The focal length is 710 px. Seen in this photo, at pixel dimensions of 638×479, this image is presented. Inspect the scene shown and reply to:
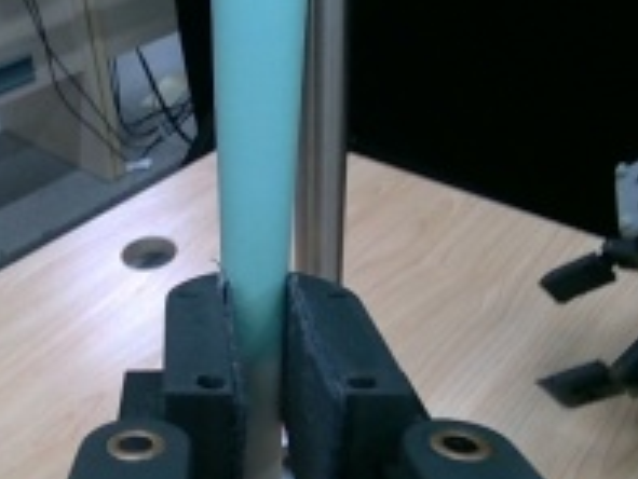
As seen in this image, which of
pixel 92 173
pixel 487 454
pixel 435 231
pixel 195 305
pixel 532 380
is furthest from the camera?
pixel 92 173

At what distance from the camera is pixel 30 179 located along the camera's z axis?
1893 mm

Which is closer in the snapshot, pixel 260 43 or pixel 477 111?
pixel 260 43

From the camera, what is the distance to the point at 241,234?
0.309 feet

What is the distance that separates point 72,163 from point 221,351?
2.034 meters

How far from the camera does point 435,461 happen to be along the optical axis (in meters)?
0.069

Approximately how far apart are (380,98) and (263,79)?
3.701ft

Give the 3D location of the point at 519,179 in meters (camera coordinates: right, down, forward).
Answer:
(0.279, -0.083, 1.092)

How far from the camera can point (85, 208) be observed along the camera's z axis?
1781mm

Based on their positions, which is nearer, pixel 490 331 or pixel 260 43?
pixel 260 43

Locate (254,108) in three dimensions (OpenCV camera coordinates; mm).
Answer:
(-8, -16, 85)

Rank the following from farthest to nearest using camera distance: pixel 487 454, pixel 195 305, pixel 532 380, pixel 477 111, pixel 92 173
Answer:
pixel 92 173 > pixel 477 111 > pixel 532 380 > pixel 195 305 > pixel 487 454

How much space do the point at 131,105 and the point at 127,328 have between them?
162.8 cm

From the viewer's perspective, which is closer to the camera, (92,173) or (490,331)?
(490,331)

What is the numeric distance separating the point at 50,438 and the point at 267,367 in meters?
0.384

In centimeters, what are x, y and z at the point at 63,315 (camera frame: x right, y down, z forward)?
(-20.4, 6.0, 53.3)

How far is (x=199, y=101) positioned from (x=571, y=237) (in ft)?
3.690

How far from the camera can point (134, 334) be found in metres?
0.517

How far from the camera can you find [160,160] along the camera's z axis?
2003 mm

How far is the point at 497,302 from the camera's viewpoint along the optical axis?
55.7cm

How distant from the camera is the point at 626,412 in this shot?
472mm

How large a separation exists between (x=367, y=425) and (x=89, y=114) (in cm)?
184.2

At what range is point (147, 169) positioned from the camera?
1958 mm
